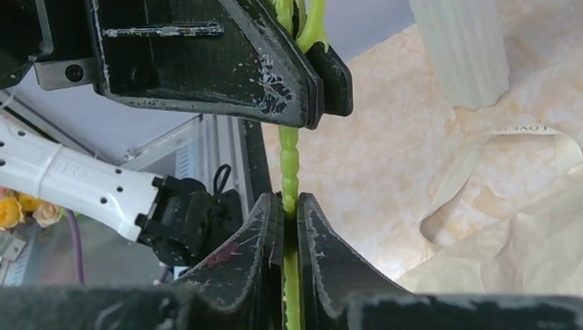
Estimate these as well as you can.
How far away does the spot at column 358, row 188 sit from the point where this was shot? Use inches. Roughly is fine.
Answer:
21
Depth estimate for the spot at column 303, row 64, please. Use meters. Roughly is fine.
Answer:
0.11
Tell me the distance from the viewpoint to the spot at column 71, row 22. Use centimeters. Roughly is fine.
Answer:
14
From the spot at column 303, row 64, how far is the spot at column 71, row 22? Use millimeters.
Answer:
87
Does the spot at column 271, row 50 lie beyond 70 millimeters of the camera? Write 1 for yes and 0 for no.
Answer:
1
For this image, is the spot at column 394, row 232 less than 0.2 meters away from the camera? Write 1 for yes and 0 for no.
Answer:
0
